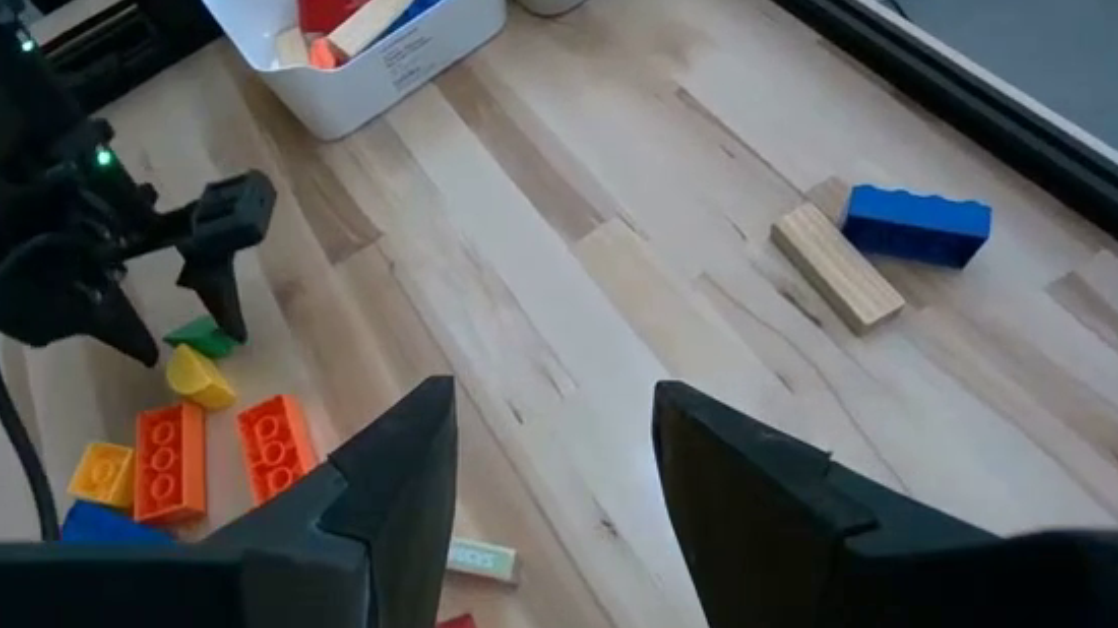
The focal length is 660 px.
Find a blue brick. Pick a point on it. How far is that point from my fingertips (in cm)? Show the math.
Where the fingertips would meet: pixel (559, 406), depth: about 10.9 cm
Blue brick: pixel (929, 228), depth: about 33.0 cm
Forward = object depth - fingertip depth = 33.0 - 10.9 = 22.1 cm
Right of the fingertips: about 20.8 cm
Down from the fingertips: about -5.1 cm
Straight-line distance = sqrt(forward^2 + right^2 + down^2) = sqrt(22.1^2 + 20.8^2 + (-5.1)^2) = 30.8 cm
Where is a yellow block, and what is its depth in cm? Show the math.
Position in the image: (198, 383)
Edges: (169, 361), (233, 401)
Size in the image = sqrt((233 - 169)^2 + (401 - 361)^2) = 75 px
True size: about 4.4 cm
Depth = focal length * true size / size in the image = 660 * 4.4 / 75 = 38.7 cm
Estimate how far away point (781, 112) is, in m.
0.417
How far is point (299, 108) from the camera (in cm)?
46.0
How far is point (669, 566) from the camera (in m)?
0.315
